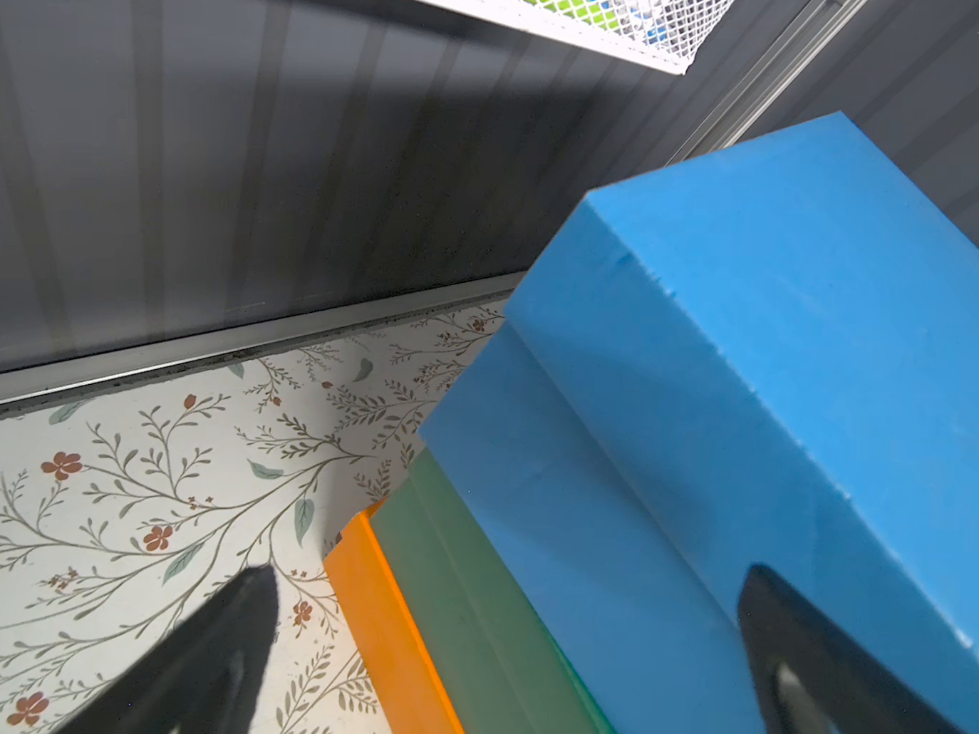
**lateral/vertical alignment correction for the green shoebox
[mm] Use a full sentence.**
In the wrist camera view, aligning the jaws with the green shoebox takes a move of 7 millimetres right and 126 millimetres down.

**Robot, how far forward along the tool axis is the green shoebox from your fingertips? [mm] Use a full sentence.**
Projected onto the approach axis, the distance from the fingertips to the green shoebox comes to 45 millimetres.

